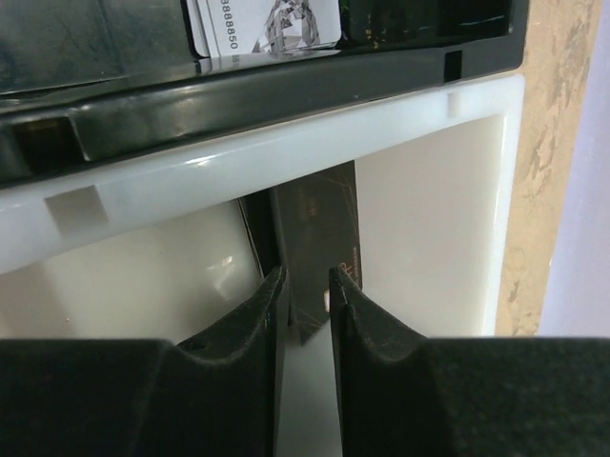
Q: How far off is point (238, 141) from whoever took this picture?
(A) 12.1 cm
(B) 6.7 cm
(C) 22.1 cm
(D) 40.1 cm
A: (B) 6.7 cm
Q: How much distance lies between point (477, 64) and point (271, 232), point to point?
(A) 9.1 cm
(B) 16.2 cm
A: (A) 9.1 cm
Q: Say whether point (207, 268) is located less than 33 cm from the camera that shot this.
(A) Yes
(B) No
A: (A) Yes
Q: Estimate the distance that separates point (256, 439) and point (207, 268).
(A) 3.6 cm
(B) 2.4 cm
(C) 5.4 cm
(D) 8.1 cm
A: (D) 8.1 cm
